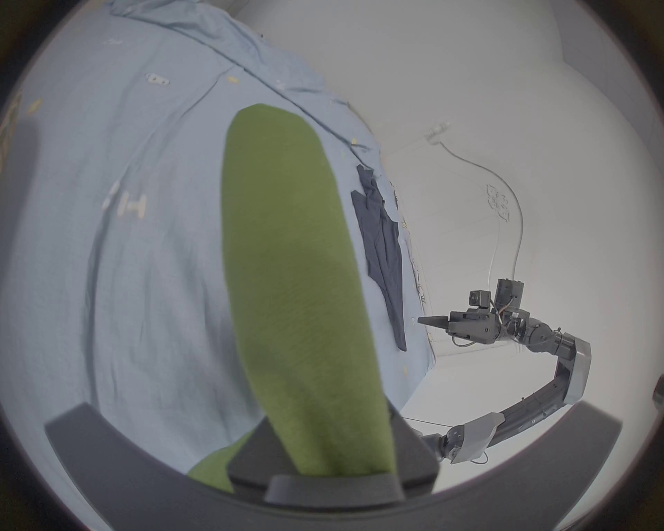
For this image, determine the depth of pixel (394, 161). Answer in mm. It's roughly 1140 mm from the lens.
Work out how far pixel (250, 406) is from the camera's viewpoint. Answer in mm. 154 mm from the camera.
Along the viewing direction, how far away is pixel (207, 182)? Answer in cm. Approximately 19.0 cm.
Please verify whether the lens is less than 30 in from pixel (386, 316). Yes
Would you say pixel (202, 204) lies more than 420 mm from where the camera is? No
